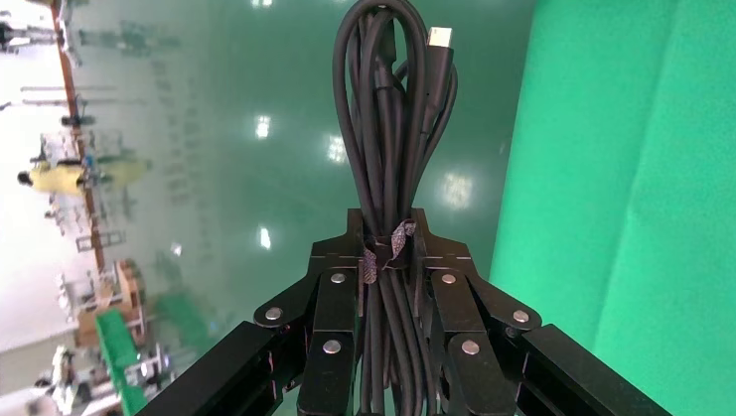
The distance between the lens and point <678, 120> is 32.2 centimetres.
The distance between the lens and point <677, 214> is 33.4 centimetres.
The distance between the lens and point <680, 7> is 30.9 centimetres.
The distance between the lens and point <579, 262> is 39.9 centimetres.
The distance between the lens and point <554, 154> is 39.7 centimetres.
The distance between the lens and point <663, 199> is 33.9 centimetres.
Point <376, 214> appears at a camera distance of 15.4 centimetres.
